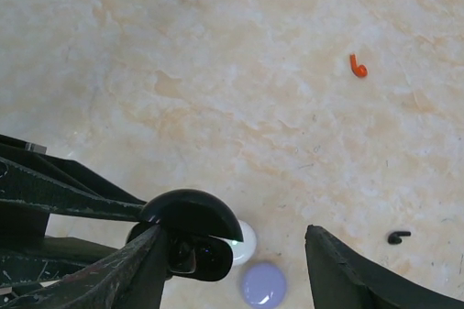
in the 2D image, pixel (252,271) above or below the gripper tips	below
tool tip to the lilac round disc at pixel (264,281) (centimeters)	24
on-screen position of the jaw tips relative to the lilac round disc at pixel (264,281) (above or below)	above
